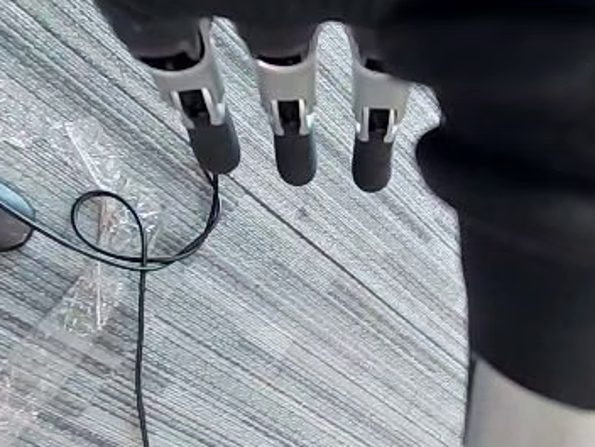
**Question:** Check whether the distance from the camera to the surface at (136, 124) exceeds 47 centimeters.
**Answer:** Yes.

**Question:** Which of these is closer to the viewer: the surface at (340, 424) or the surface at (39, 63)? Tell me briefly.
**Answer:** The surface at (39, 63), it seems.

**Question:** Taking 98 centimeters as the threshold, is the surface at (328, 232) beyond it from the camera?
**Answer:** No.

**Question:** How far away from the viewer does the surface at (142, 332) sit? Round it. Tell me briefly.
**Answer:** Somewhere near 60 centimeters.

